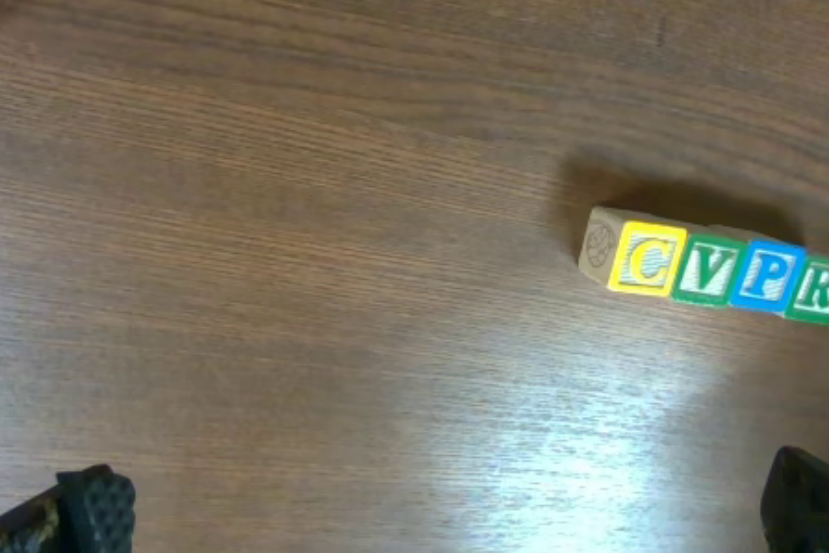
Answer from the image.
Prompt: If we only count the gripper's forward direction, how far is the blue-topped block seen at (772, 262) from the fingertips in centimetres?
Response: roughly 16.8 centimetres

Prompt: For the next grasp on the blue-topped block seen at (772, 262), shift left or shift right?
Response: right

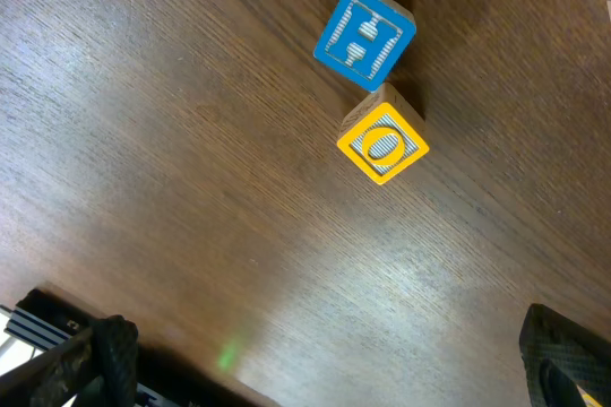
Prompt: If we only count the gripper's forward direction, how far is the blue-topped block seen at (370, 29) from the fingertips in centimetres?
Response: roughly 8.1 centimetres

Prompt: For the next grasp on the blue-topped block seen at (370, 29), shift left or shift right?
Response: right

